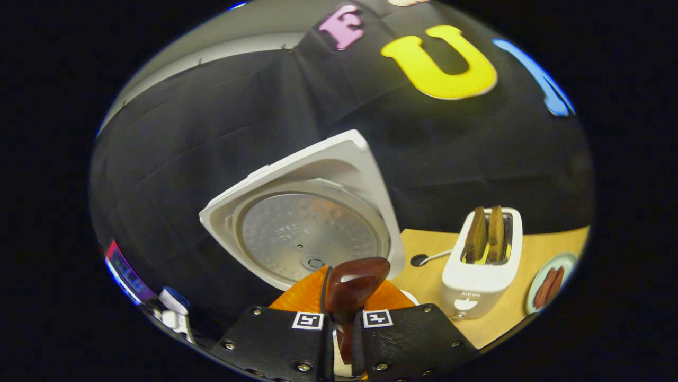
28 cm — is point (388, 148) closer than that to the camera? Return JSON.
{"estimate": false}
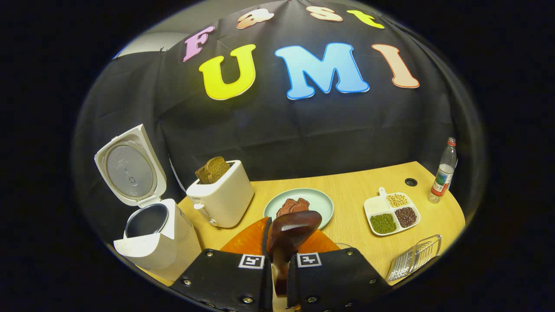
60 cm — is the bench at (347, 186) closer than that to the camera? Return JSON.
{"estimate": true}
